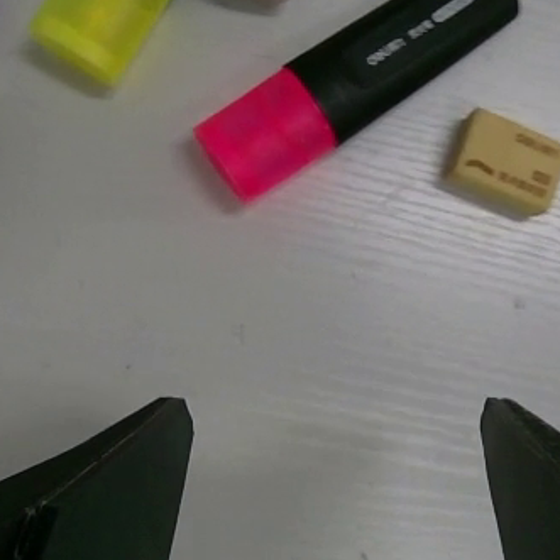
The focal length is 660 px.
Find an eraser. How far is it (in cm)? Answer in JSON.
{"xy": [508, 164], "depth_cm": 19.8}
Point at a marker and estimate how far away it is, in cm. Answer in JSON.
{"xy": [349, 80], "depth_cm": 18.6}
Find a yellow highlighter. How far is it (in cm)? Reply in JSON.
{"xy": [105, 4], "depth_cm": 17.5}
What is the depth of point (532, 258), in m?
0.213
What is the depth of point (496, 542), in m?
0.215
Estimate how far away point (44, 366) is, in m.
0.190
